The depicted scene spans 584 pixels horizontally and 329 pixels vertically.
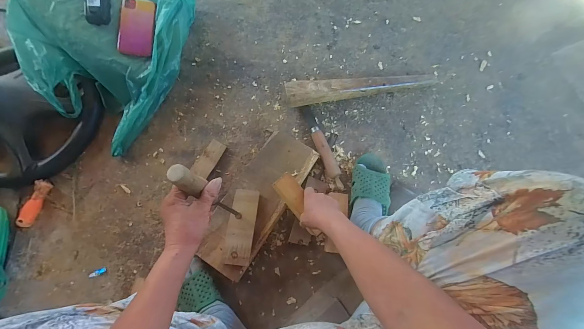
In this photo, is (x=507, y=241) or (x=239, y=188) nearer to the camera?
(x=507, y=241)

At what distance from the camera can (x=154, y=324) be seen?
0.926 feet

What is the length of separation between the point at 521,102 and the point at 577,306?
0.732 m

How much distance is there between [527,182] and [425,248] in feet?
0.413

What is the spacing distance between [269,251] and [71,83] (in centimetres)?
64.8

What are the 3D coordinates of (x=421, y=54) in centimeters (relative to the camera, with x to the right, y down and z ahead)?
(38.4, -32.5, 77.2)

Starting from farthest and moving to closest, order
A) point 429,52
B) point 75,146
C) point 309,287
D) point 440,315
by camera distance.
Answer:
point 429,52, point 75,146, point 309,287, point 440,315

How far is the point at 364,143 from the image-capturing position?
0.692 metres

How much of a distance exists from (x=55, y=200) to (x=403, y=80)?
938 millimetres

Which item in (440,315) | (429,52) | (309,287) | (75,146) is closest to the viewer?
(440,315)

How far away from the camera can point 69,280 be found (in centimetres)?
59.6

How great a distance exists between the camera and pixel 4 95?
60.0 cm

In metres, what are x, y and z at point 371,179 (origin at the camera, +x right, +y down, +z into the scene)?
(0.189, 0.036, 0.619)

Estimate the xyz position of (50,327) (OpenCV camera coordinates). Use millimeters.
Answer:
(-257, 174, 279)

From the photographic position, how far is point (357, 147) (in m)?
0.689

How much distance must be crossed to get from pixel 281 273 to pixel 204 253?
0.591 feet

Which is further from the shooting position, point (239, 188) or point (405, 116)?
point (405, 116)

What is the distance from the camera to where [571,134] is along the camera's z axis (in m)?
0.743

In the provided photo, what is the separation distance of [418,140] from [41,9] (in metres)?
0.990

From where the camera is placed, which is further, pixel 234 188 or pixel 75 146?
pixel 75 146

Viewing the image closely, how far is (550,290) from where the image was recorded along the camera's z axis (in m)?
0.227

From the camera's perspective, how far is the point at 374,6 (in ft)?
2.718

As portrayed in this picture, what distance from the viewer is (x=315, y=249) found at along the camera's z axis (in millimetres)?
616
